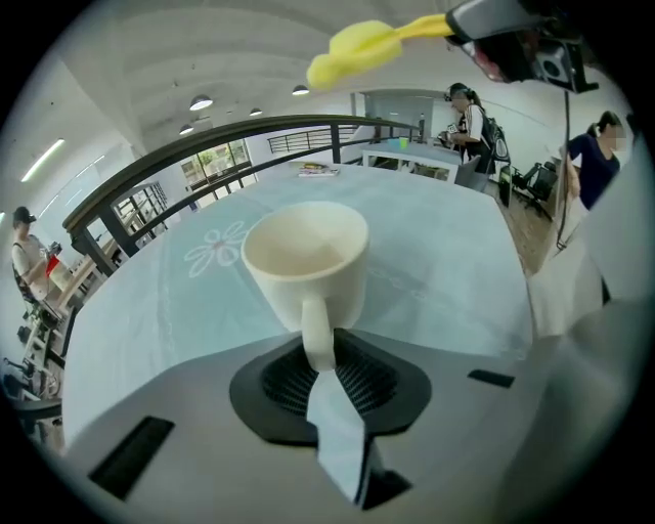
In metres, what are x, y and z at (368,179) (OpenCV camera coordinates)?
(0.136, -0.235, 0.432)

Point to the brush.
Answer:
[358, 46]

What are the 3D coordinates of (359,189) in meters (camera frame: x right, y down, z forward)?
(0.092, -0.173, 0.376)

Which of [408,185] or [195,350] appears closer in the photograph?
[195,350]

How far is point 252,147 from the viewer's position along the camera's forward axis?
484.7 cm

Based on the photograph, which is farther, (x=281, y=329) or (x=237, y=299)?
(x=237, y=299)

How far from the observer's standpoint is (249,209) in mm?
356

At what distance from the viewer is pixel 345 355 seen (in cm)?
8.4

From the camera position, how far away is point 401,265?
0.598 feet

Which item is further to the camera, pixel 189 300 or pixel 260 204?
pixel 260 204

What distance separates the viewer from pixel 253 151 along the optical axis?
194.70 inches

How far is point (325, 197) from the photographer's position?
1.172 ft

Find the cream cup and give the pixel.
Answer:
[306,260]

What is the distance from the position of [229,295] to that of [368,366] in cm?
17.6

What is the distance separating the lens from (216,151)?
4054 millimetres

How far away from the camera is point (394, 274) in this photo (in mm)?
173

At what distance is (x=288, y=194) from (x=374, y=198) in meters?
0.223

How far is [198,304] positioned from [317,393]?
178 millimetres

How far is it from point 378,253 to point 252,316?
17.3 centimetres
